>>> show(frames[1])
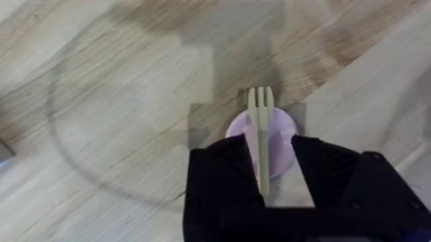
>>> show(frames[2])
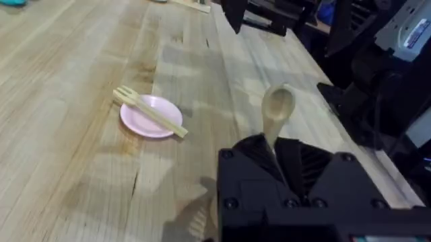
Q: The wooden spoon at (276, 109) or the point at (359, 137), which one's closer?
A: The wooden spoon at (276, 109) is nearer.
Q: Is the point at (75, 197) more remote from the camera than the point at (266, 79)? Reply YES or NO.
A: NO
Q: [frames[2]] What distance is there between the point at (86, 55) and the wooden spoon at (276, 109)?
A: About 32.5 cm apart.
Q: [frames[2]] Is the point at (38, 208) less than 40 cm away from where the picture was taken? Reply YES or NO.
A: YES
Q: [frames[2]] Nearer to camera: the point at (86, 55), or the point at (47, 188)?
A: The point at (47, 188).
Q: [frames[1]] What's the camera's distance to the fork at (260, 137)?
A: Roughly 24.7 cm from the viewpoint.
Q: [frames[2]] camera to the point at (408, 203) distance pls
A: Approximately 38.0 cm.
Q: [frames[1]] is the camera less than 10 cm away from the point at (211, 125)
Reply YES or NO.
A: NO
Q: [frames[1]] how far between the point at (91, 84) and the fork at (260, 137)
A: Roughly 17.2 cm.
